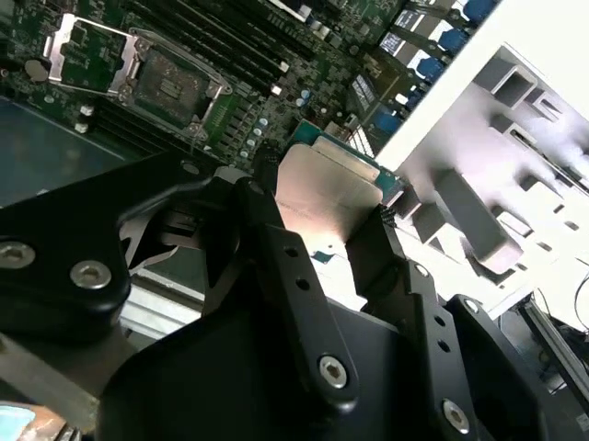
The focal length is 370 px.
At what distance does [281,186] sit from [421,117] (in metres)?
0.12

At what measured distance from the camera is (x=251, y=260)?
87 millimetres

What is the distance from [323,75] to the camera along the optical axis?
0.34 metres

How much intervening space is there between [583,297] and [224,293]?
1883 millimetres

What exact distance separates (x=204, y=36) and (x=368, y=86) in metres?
0.15

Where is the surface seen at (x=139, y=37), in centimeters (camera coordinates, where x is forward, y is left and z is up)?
(32.0, 13.6, 16.1)

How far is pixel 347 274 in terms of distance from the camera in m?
0.51

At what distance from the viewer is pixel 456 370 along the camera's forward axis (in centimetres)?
7.8

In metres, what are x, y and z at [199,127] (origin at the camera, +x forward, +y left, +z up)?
(0.367, 0.094, 0.092)

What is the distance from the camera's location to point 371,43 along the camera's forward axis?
1.071ft

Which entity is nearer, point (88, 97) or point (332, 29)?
point (332, 29)

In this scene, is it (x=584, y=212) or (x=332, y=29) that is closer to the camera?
(x=332, y=29)

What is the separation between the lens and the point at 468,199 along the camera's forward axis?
364 mm

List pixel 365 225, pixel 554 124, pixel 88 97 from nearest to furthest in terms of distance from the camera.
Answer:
1. pixel 365 225
2. pixel 88 97
3. pixel 554 124

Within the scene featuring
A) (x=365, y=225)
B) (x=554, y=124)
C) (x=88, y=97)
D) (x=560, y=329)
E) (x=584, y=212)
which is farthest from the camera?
(x=560, y=329)

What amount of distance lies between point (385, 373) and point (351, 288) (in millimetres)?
453

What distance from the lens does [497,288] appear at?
51.6 centimetres

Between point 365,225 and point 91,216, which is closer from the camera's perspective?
point 91,216

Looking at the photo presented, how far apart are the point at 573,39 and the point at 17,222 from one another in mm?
445

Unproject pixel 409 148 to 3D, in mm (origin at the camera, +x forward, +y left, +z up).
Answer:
(223, -71, 43)

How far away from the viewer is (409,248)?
478 millimetres

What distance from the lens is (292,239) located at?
91mm

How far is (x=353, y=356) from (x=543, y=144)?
422mm
